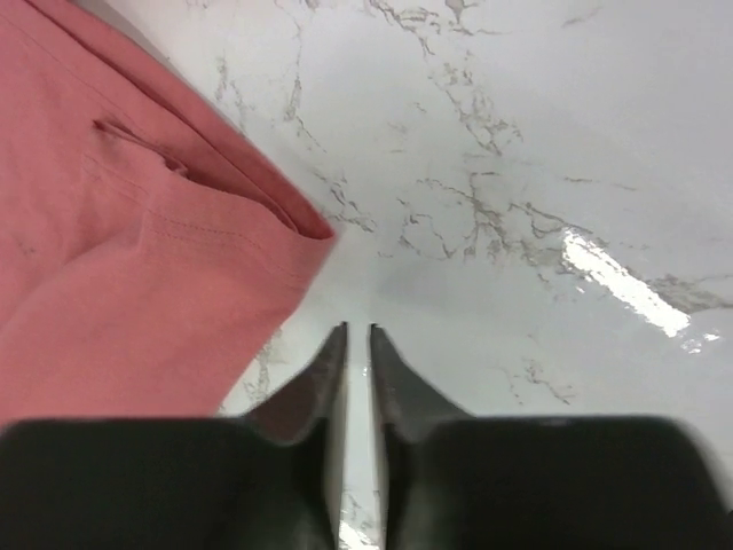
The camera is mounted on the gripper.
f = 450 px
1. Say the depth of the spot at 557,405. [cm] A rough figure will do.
The range from the camera to the spot at 557,405 is 15 centimetres.
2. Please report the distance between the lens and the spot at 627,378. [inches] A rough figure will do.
The range from the camera to the spot at 627,378 is 6 inches.
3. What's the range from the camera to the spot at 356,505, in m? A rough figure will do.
In camera coordinates, the spot at 356,505 has a depth of 0.18 metres.
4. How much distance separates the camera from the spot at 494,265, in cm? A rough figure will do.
The spot at 494,265 appears at a camera distance of 15 centimetres.
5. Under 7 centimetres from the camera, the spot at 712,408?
no
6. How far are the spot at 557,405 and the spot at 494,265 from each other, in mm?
The Euclidean distance from the spot at 557,405 to the spot at 494,265 measures 53 millimetres.
